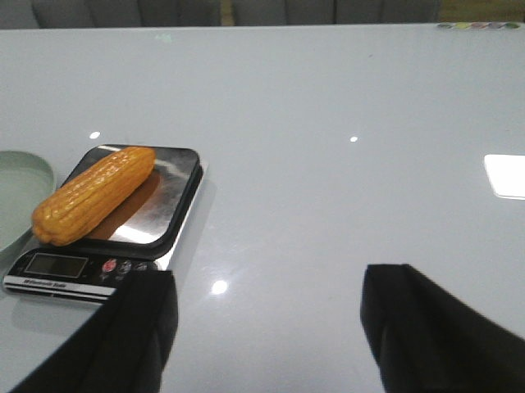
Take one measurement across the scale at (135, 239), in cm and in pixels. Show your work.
Physical size ≈ 18.4 cm
Opposite edges: (42, 295), (201, 176)
Apparent size = sqrt((201 - 42)^2 + (295 - 176)^2) = 199 px
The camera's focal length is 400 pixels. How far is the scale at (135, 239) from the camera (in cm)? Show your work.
Depth = focal length * physical size / apparent size = 400 * 18.4 / 199 = 37.0 cm
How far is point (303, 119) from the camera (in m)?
0.551
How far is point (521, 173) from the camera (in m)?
0.441
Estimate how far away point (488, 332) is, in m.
0.078
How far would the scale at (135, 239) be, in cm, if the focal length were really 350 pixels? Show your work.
Depth = focal length * physical size / apparent size = 350 * 18.4 / 199 = 32.4 cm
